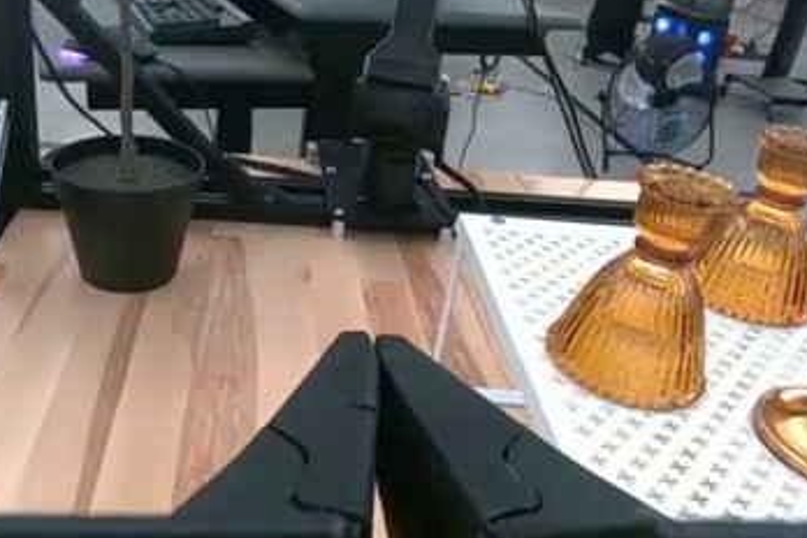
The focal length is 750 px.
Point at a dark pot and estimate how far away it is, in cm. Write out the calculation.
Location: (124, 216)
Edge pixels: (66, 214), (191, 214)
Size in pixels = 191 - 66 = 125 px
Real size ~ 9.6 cm
Distance from the camera = focal length * real size / size in pixels = 750 * 9.6 / 125 = 57.6 cm
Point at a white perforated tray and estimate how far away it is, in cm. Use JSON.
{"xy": [685, 460], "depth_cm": 28.2}
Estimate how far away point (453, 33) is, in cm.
105.7
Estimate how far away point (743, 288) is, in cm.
38.1
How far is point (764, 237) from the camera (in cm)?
38.4
